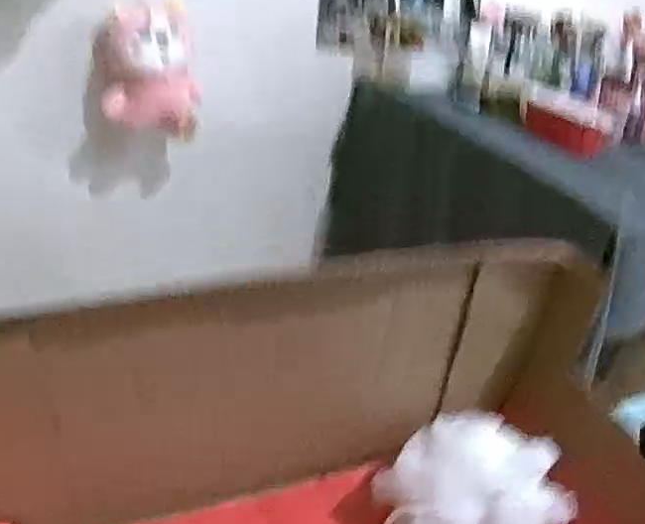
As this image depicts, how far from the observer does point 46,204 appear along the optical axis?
106.1 cm

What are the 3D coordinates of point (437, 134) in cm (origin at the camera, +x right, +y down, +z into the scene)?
(20.0, -22.2, 102.3)

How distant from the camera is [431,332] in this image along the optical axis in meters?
0.31

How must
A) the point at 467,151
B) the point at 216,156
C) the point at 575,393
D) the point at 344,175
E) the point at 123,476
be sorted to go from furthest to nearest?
the point at 344,175 → the point at 216,156 → the point at 467,151 → the point at 575,393 → the point at 123,476

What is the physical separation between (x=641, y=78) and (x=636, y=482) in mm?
1409

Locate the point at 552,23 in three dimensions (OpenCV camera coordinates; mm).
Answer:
(562, -588, 1315)

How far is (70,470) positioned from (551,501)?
0.25 metres

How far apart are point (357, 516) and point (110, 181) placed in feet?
3.09

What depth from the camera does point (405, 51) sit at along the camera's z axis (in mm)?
1179

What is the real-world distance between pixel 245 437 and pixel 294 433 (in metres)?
0.03

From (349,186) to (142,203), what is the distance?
42.7cm

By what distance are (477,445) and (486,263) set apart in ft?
0.30

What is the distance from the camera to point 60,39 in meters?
0.94

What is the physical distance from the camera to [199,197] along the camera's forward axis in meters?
1.21

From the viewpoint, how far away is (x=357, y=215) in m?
1.27

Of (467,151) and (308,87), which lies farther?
(308,87)

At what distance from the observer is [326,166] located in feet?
4.29

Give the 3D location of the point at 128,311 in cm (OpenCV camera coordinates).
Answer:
(-7.5, 1.8, 22.7)

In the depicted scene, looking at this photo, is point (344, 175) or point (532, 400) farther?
point (344, 175)

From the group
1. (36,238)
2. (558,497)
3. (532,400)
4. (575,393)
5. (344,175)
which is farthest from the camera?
(344,175)

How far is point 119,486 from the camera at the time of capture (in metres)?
0.27

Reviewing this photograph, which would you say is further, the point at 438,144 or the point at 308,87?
the point at 308,87

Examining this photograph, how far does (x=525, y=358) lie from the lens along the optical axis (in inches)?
14.37
